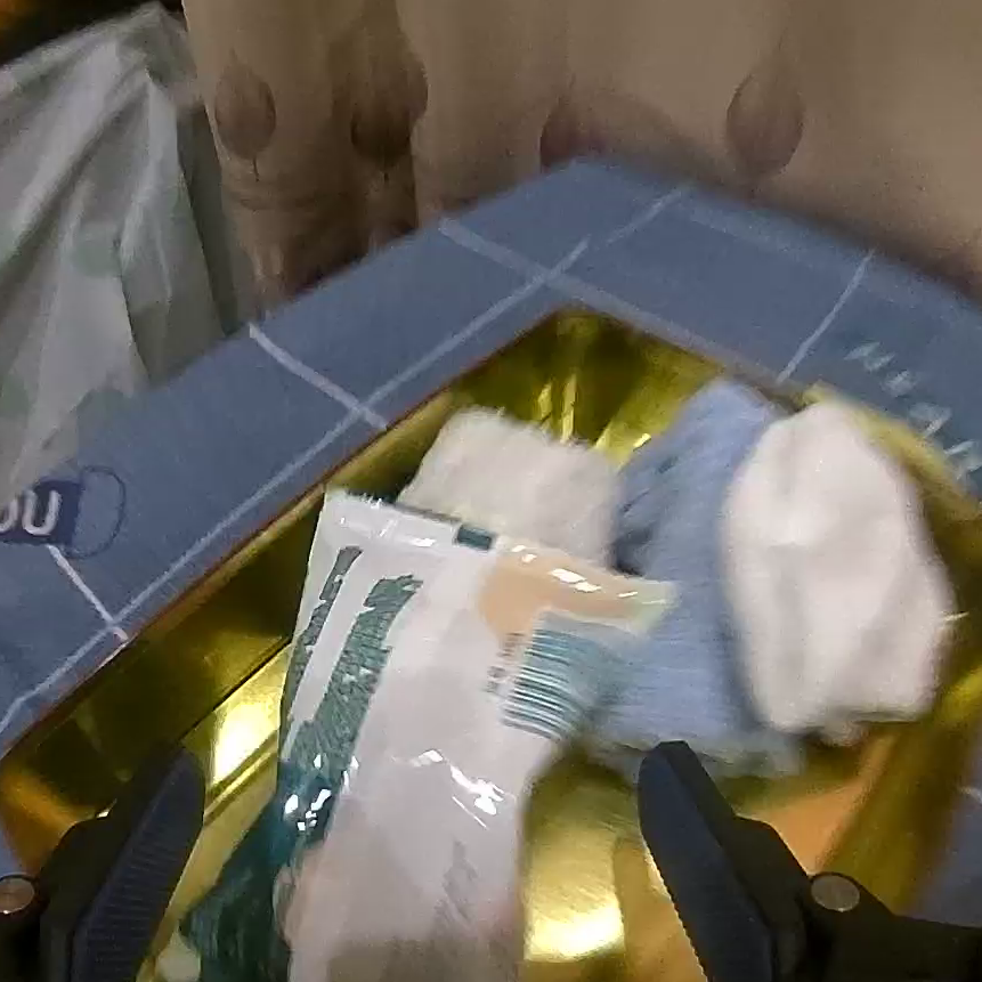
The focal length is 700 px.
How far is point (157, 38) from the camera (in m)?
0.49
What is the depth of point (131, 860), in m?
0.08
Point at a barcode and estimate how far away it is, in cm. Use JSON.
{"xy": [566, 667], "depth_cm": 14.5}
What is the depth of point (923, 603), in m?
0.14
